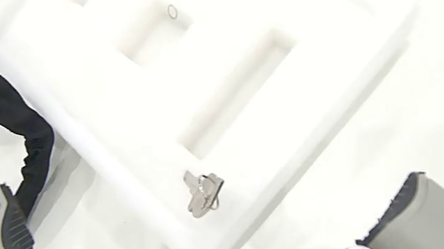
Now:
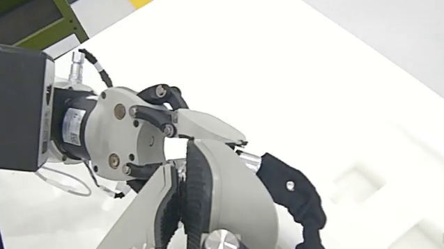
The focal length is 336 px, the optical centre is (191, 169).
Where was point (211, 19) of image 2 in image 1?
out of view
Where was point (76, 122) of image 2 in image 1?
out of view
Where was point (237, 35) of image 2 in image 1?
out of view
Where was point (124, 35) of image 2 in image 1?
out of view
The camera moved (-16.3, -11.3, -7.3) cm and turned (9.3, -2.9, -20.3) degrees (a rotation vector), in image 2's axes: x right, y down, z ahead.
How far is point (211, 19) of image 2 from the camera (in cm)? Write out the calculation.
In image 1: out of view, so can't triangulate
Depth ≈ 59.6 cm
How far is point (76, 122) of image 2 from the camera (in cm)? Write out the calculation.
In image 1: out of view, so can't triangulate
Depth ≈ 26.2 cm
